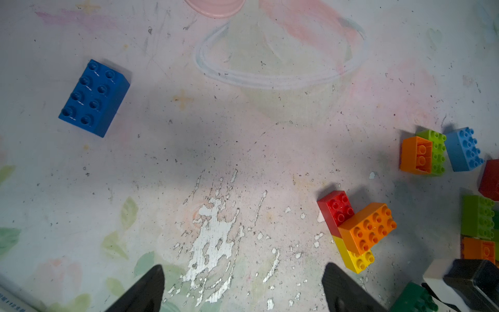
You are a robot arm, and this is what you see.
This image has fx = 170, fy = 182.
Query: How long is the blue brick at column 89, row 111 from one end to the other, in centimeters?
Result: Around 6.3 centimeters
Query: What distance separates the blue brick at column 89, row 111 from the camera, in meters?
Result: Around 0.174 meters
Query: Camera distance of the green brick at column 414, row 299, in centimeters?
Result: Around 23.2 centimeters
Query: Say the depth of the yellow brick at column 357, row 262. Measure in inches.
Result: Around 8.7 inches
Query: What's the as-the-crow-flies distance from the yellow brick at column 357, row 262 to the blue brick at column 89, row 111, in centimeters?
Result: Around 34.5 centimeters
